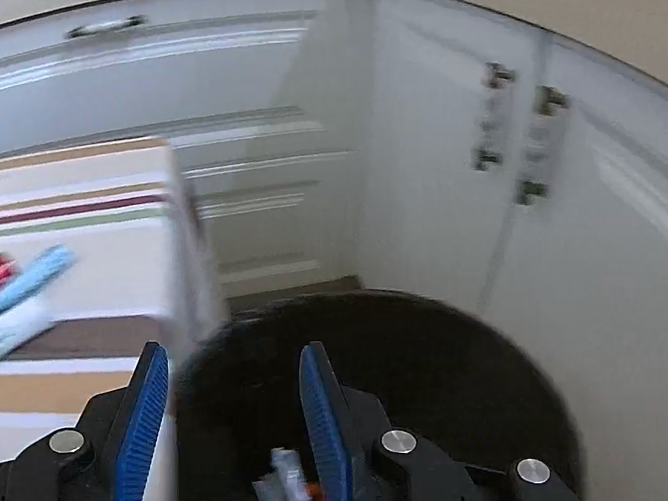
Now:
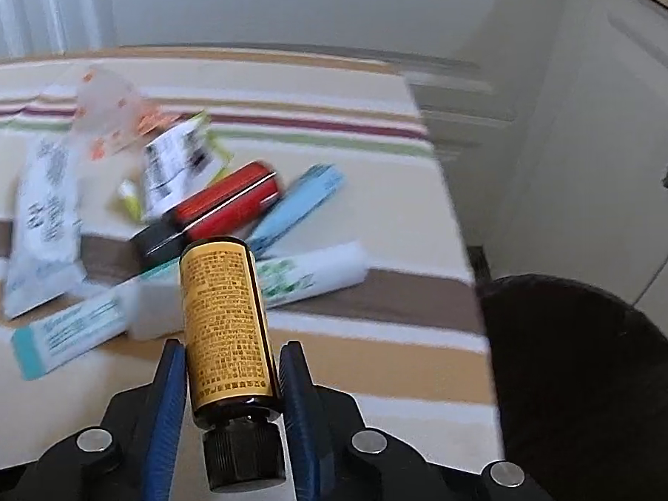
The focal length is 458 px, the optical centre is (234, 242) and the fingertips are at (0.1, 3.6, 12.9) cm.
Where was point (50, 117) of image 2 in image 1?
out of view
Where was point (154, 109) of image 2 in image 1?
out of view
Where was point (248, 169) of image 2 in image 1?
out of view
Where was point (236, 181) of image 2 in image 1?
out of view
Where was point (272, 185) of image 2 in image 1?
[8, 270]
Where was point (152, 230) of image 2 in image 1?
out of view
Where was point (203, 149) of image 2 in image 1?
out of view
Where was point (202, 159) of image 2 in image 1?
out of view
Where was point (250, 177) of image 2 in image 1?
out of view
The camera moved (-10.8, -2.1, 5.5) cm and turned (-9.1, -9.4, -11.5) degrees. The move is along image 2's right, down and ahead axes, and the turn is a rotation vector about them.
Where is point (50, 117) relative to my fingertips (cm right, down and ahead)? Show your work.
In image 1: out of view, so can't triangulate
Depth by eye: about 30.5 cm
Right of the camera: about -13.4 cm
Down from the camera: about -9.1 cm
Offset = (right, down, depth) - fingertips = (-13.4, -9.1, 30.5) - (0.1, 3.6, 12.9) = (-13.5, -12.7, 17.6) cm
Between the fingers? no
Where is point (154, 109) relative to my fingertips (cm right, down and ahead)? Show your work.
In image 1: out of view, so can't triangulate
Depth by eye: about 25.7 cm
Right of the camera: about -4.7 cm
Down from the camera: about -7.8 cm
Offset = (right, down, depth) - fingertips = (-4.7, -7.8, 25.7) - (0.1, 3.6, 12.9) = (-4.8, -11.4, 12.8) cm
Between the fingers? no
